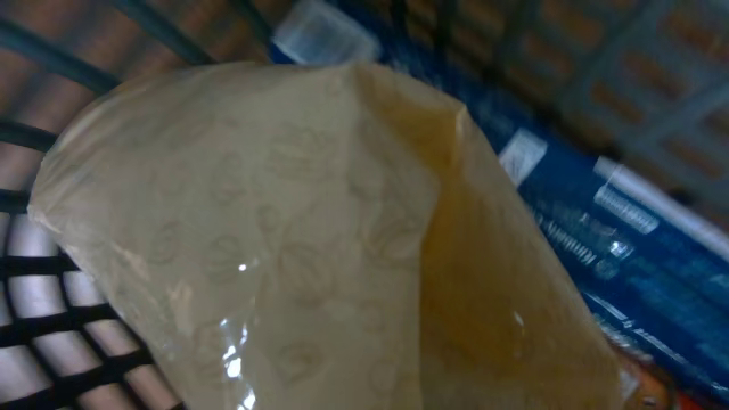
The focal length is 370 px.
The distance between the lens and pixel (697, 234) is 137 mm.
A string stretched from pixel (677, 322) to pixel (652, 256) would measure 27 mm.
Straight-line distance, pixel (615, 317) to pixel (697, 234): 43 mm.
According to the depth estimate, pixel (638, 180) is 144 mm from the camera.
